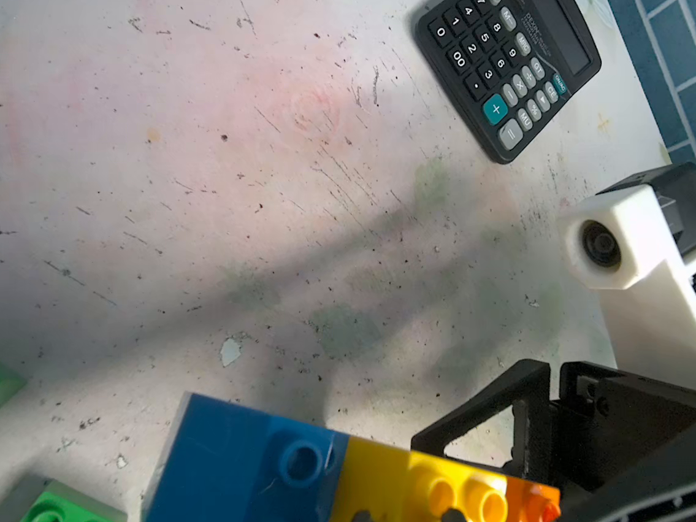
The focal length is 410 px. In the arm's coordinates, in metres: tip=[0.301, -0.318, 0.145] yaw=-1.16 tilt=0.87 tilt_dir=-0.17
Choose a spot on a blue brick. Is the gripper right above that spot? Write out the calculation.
Blue brick: pixel (239, 511)
Where the gripper would land: (407, 516)
Gap right in the picture ≈ -0.035 m
Gap up in the picture ≈ 0.003 m
Picture right, in the arm's axes = (cos(yaw), sin(yaw)) = (cos(-1.16), sin(-1.16)) = (0.399, -0.917)
Picture up, in the arm's axes = (-sin(yaw), cos(yaw)) = (0.917, 0.399)
Move = gap right × picture right + gap up × picture up = -0.035 × (0.399, -0.917) + 0.003 × (0.917, 0.399) = (-0.011, 0.033) m
New position = tip + move = (0.301, -0.318) + (-0.011, 0.033) = (0.290, -0.285) m
Distance to move = √((-0.011)² + 0.033²) = 0.035 m
Lined up (within 0.02 m)? 0.035 ≥ 0.02, so no
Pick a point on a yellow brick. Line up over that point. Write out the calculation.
Yellow brick: pixel (394, 483)
Where the gripper would land: (407, 516)
Gap right in the picture ≈ -0.005 m
Gap up in the picture ≈ 0.008 m
Picture right, in the arm's axes = (cos(yaw), sin(yaw)) = (cos(-1.16), sin(-1.16)) = (0.399, -0.917)
Picture up, in the arm's axes = (-sin(yaw), cos(yaw)) = (0.917, 0.399)
Move = gap right × picture right + gap up × picture up = -0.005 × (0.399, -0.917) + 0.008 × (0.917, 0.399) = (0.005, 0.008) m
New position = tip + move = (0.301, -0.318) + (0.005, 0.008) = (0.306, -0.310) m
Distance to move = √(0.005² + 0.008²) = 0.009 m
Lined up already (within 0.02 m)? 0.009 < 0.02, so yes
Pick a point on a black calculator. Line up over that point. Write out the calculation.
Black calculator: pixel (504, 42)
Where the gripper would land: (407, 516)
Gap right in the picture ≈ 0.160 m
Gap up in the picture ≈ 0.275 m
Picture right, in the arm's axes = (cos(yaw), sin(yaw)) = (cos(-1.16), sin(-1.16)) = (0.399, -0.917)
Picture up, in the arm's axes = (-sin(yaw), cos(yaw)) = (0.917, 0.399)
Move = gap right × picture right + gap up × picture up = 0.160 × (0.399, -0.917) + 0.275 × (0.917, 0.399) = (0.316, -0.037) m
New position = tip + move = (0.301, -0.318) + (0.316, -0.037) = (0.617, -0.355) m
Distance to move = √(0.316² + (-0.037)²) = 0.318 m
Lined up already (within 0.02 m)? 0.318 ≥ 0.02, so no
